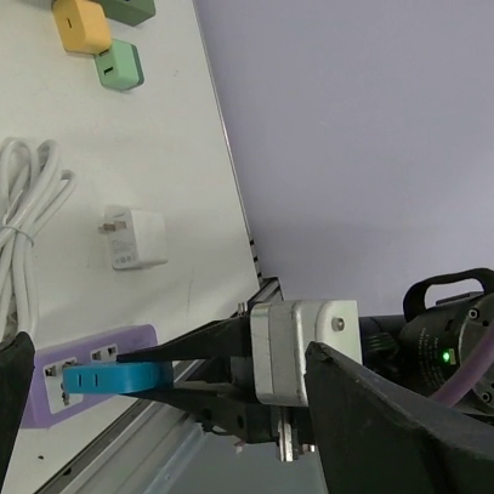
Considering only the blue two-prong plug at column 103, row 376 and the white charger, is the blue two-prong plug in the background or the foreground?
the foreground
Approaching the white charger to sweep it over to the purple power strip: come at it from the left or right, in camera terms?
right
Which side edge of the image does the white charger fail to be nearer to than the purple power strip, right or left?
left
Is the blue two-prong plug lost if only the left half of the frame is kept?
no
A robot must reject the incorrect claim about distance to the camera. Which does it reject: the blue two-prong plug is nearer or the white charger is nearer?
the white charger is nearer
In standard image coordinates, where y grows downward, which of the white charger or the purple power strip has the larger y value?
the purple power strip
